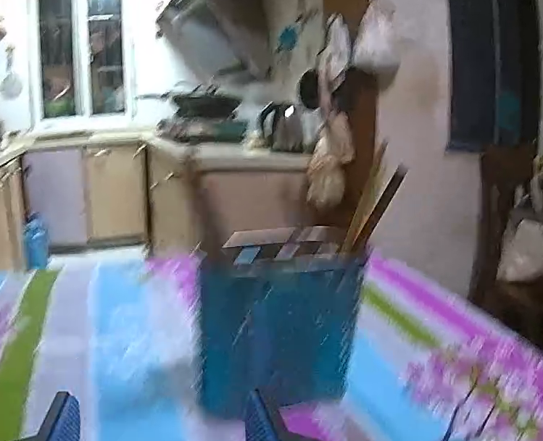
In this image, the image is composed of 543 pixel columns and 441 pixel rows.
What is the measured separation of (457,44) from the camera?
159.9cm

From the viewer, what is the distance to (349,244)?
14.24 inches

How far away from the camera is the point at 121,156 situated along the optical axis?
2787 millimetres

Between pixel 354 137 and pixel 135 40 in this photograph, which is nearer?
pixel 354 137

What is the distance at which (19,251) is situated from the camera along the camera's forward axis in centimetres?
213.4

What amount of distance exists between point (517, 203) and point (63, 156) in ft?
8.578

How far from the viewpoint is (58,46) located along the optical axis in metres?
2.964

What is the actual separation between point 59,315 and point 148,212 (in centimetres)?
233.6

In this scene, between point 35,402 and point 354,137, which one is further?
point 354,137

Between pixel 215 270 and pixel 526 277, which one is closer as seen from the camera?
pixel 215 270

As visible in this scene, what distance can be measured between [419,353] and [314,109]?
1.194 metres

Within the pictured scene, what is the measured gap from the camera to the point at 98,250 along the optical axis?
287.7 centimetres

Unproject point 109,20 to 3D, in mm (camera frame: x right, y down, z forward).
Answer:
(-1158, -1621, 3091)

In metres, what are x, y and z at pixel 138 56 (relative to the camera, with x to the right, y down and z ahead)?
(-0.948, -1.297, 3.185)

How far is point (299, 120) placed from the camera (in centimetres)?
179.1

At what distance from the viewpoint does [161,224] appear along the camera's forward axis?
2.305 metres

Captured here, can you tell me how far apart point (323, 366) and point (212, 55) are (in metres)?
2.431

